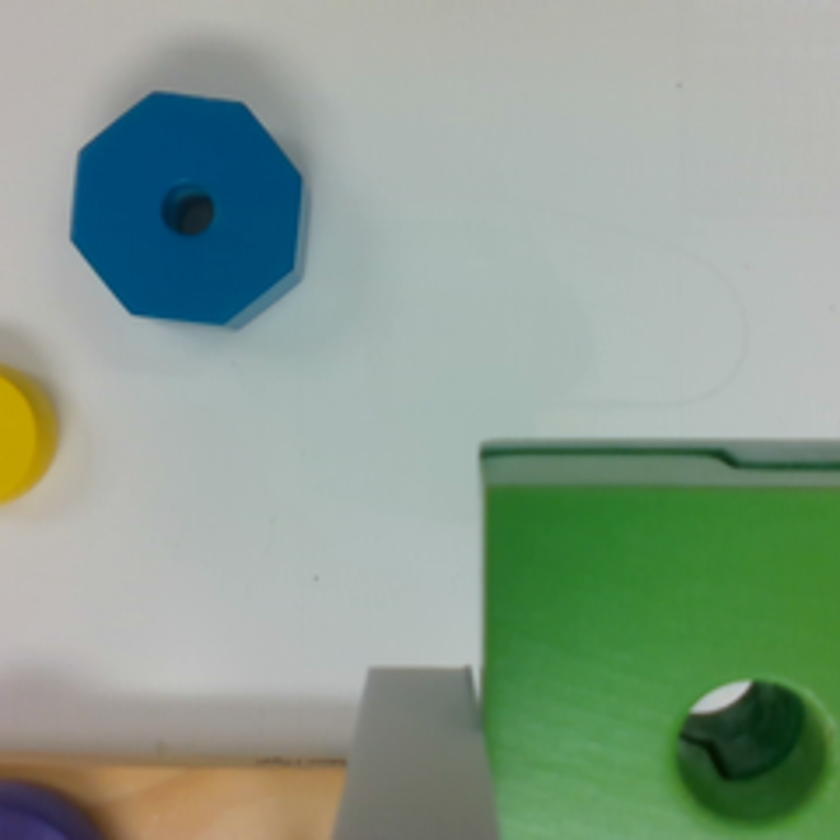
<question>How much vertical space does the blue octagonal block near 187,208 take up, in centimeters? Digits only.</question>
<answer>2.8</answer>
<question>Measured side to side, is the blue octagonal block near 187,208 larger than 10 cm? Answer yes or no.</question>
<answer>No.</answer>
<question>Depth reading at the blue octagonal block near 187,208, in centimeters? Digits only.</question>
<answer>35.7</answer>
